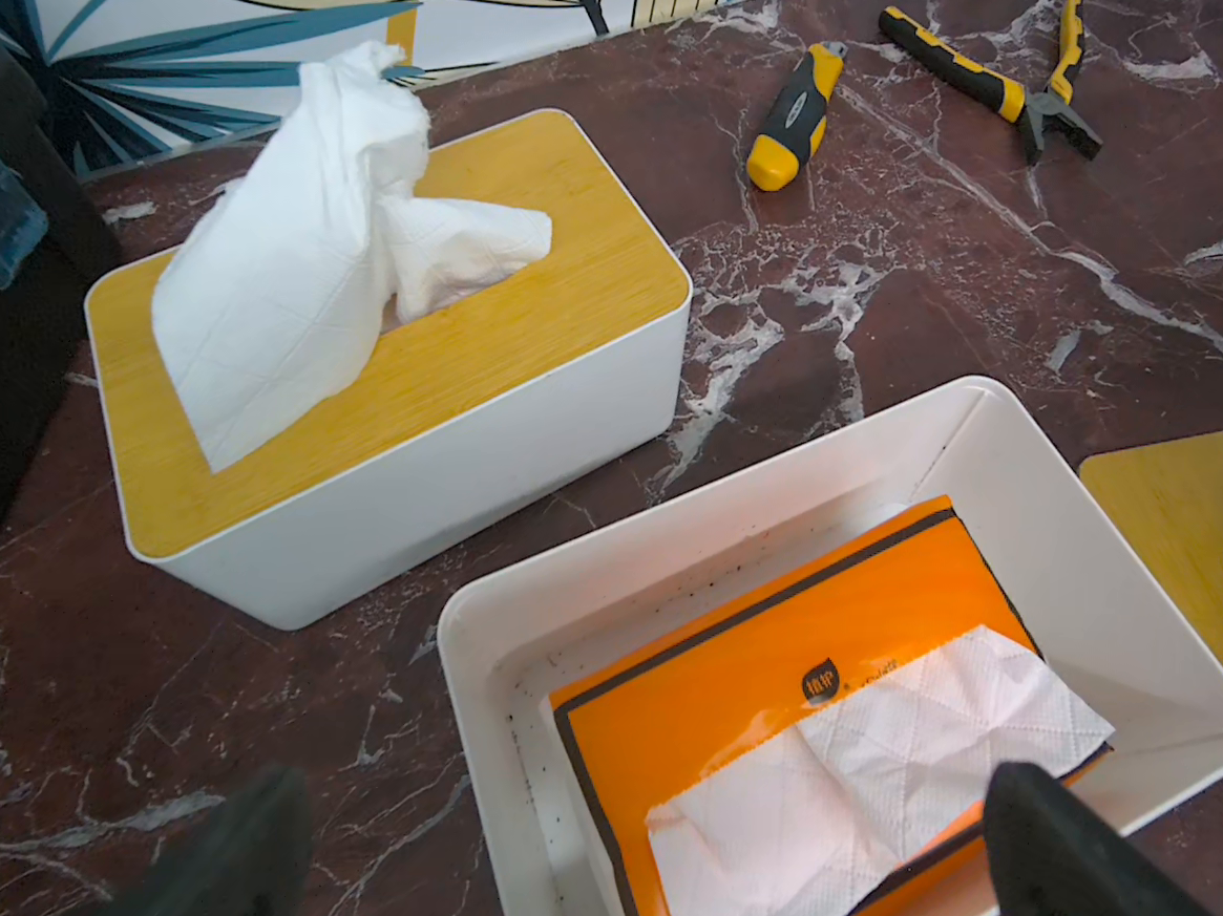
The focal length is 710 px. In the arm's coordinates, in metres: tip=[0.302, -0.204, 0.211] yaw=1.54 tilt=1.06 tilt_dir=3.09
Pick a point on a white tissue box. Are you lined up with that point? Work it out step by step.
White tissue box: pixel (503, 393)
Going straight down, the gripper lands at: (628, 848)
Error right in the picture ≈ -0.047 m
Error up in the picture ≈ 0.131 m
Picture right, in the arm's axes = (cos(yaw), sin(yaw)) = (cos(1.54), sin(1.54)) = (0.031, 1.000)
Picture up, in the arm's axes = (-sin(yaw), cos(yaw)) = (-1.000, 0.031)
Move = error right × picture right + error up × picture up = -0.047 × (0.031, 1.000) + 0.131 × (-1.000, 0.031) = (-0.132, -0.043) m
Target = tip + move = (0.302, -0.204) + (-0.132, -0.043) = (0.170, -0.247) m
Length of the move = √((-0.132)² + (-0.043)²) = 0.139 m
Lined up (within 0.02 m)? 0.139 ≥ 0.02, so no
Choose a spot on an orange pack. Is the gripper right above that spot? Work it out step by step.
Orange pack: pixel (698, 696)
Going straight down, the gripper lands at: (628, 848)
Error right in the picture ≈ 0.021 m
Error up in the picture ≈ 0.038 m
Picture right, in the arm's axes = (cos(yaw), sin(yaw)) = (cos(1.54), sin(1.54)) = (0.031, 1.000)
Picture up, in the arm's axes = (-sin(yaw), cos(yaw)) = (-1.000, 0.031)
Move = error right × picture right + error up × picture up = 0.021 × (0.031, 1.000) + 0.038 × (-1.000, 0.031) = (-0.037, 0.022) m
Target = tip + move = (0.302, -0.204) + (-0.037, 0.022) = (0.265, -0.182) m
Length of the move = √((-0.037)² + 0.022²) = 0.043 m
Lined up (within 0.02 m)? 0.043 ≥ 0.02, so no
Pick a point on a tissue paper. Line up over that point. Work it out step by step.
Tissue paper: pixel (797, 827)
Going straight down, the gripper lands at: (628, 848)
Error right in the picture ≈ 0.046 m
Error up in the picture ≈ 0.004 m
Picture right, in the arm's axes = (cos(yaw), sin(yaw)) = (cos(1.54), sin(1.54)) = (0.031, 1.000)
Picture up, in the arm's axes = (-sin(yaw), cos(yaw)) = (-1.000, 0.031)
Move = error right × picture right + error up × picture up = 0.046 × (0.031, 1.000) + 0.004 × (-1.000, 0.031) = (-0.003, 0.046) m
Target = tip + move = (0.302, -0.204) + (-0.003, 0.046) = (0.299, -0.158) m
Length of the move = √((-0.003)² + 0.046²) = 0.046 m
Lined up to begin with (within 0.02 m)? 0.046 ≥ 0.02, so no
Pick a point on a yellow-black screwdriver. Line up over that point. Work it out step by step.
Yellow-black screwdriver: pixel (797, 123)
Going straight down, the gripper lands at: (628, 848)
Error right in the picture ≈ 0.102 m
Error up in the picture ≈ 0.364 m
Picture right, in the arm's axes = (cos(yaw), sin(yaw)) = (cos(1.54), sin(1.54)) = (0.031, 1.000)
Picture up, in the arm's axes = (-sin(yaw), cos(yaw)) = (-1.000, 0.031)
Move = error right × picture right + error up × picture up = 0.102 × (0.031, 1.000) + 0.364 × (-1.000, 0.031) = (-0.361, 0.113) m
Target = tip + move = (0.302, -0.204) + (-0.361, 0.113) = (-0.059, -0.091) m
Length of the move = √((-0.361)² + 0.113²) = 0.378 m
Lined up to begin with (within 0.02 m)? 0.378 ≥ 0.02, so no
